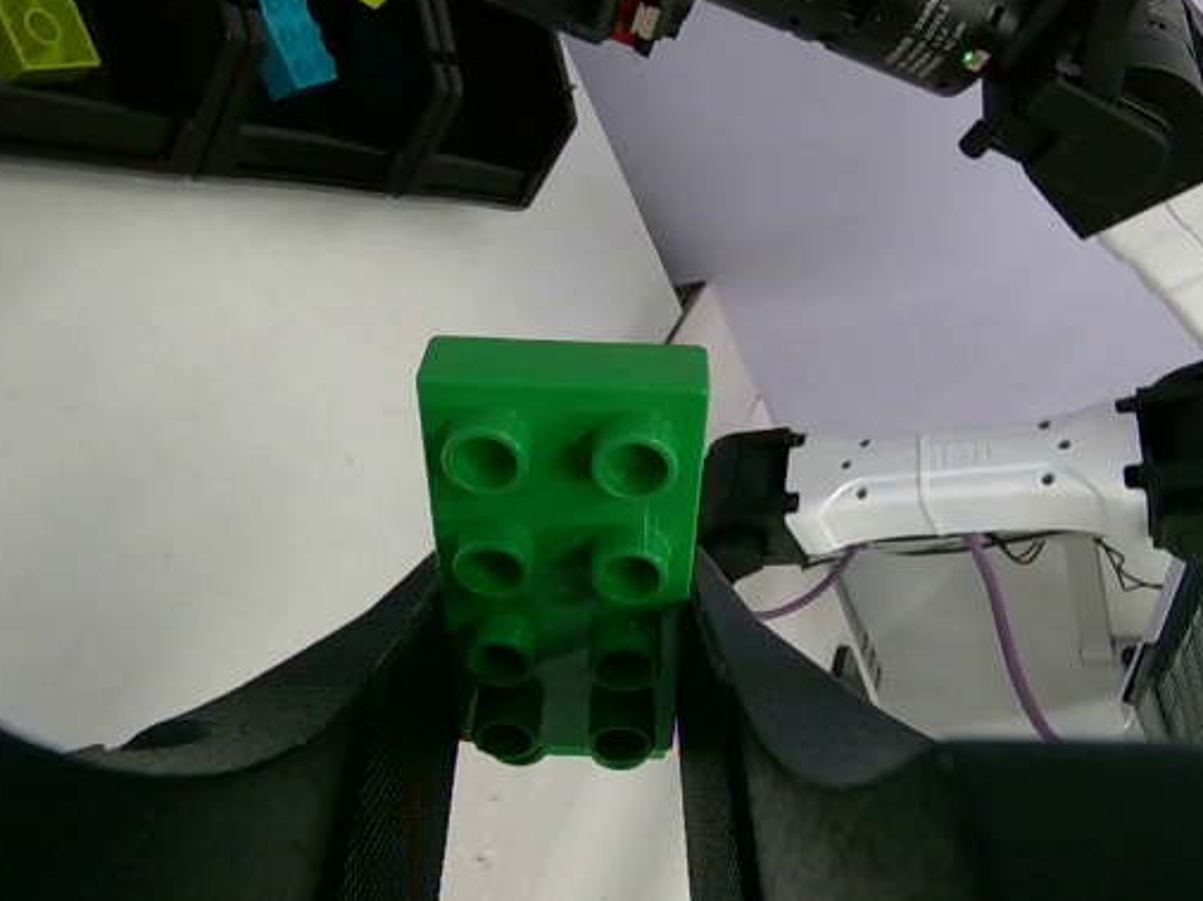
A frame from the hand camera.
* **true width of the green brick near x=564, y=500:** 0.03 meters
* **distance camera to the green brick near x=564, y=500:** 0.11 meters
